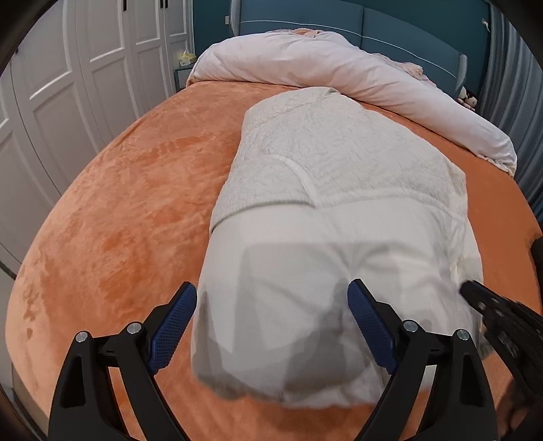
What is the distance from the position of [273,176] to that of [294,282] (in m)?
0.08

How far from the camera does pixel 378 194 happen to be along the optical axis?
13.5 cm

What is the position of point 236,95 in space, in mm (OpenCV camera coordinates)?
(-120, -438, 589)

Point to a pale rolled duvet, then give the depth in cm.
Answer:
[339,78], 60.1 cm

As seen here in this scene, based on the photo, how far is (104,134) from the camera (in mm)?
838

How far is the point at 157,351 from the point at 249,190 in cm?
11.7

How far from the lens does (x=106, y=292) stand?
188 mm

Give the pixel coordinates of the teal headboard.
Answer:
(390, 31)

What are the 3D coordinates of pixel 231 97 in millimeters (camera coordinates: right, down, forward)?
(-136, -429, 582)

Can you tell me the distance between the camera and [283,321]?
0.10 m

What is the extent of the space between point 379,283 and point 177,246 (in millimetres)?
223

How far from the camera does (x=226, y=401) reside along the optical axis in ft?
0.46

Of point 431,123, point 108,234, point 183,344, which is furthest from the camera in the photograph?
point 431,123

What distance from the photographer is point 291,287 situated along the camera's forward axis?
109mm

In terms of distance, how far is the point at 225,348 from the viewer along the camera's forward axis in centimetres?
10.1

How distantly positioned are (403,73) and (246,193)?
87.7 centimetres

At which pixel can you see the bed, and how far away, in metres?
(111, 210), 0.266 metres

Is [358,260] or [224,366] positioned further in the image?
[358,260]

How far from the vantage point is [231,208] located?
144 mm
